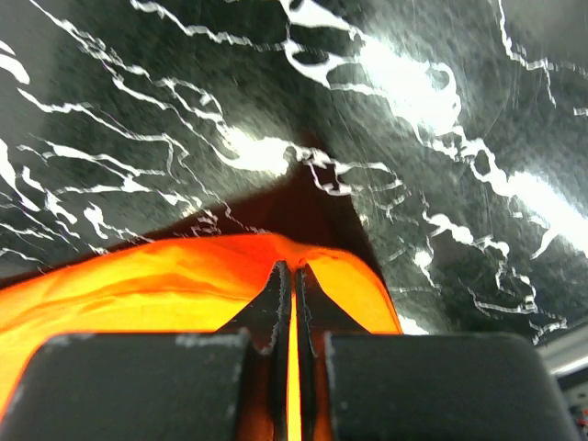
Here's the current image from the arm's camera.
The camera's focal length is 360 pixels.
**From this vantage point, how far off is point column 349, row 235?**
approximately 19.7cm

**From this vantage point, how far off is point column 46, row 30?**
approximately 13.9cm

**From this vantage point, how far off is point column 352, row 147?**
approximately 16.5cm

